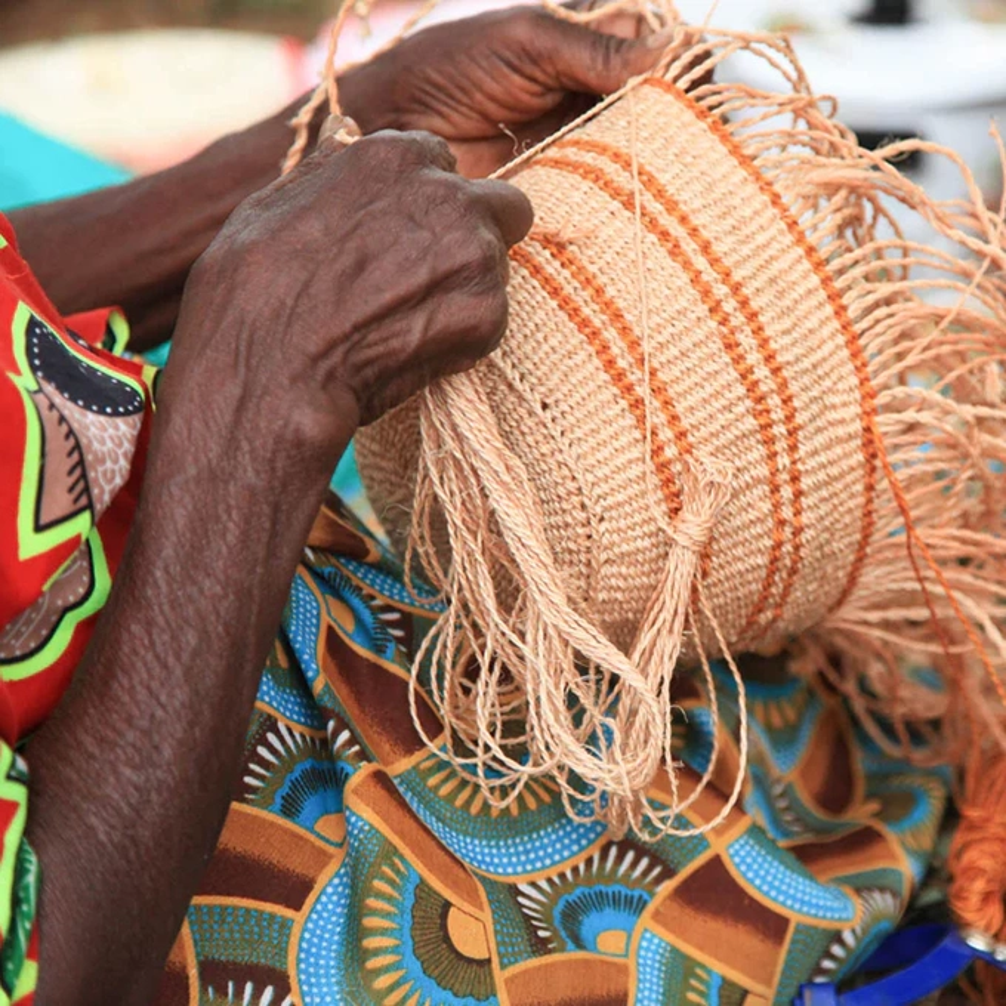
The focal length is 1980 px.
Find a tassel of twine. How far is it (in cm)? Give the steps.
Position in the image: (542, 641)
Edges: (431, 388), (639, 832)
Apparent span = sqrt((639 - 431)**2 + (832 - 388)**2) = 490 px
True span ~ 15.0 cm
Distance from the camera = focal length * true span / apparent span = 1980 * 15.0 / 490 = 60.6 cm
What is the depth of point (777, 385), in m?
0.604
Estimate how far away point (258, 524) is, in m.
0.552
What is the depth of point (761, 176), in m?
0.623
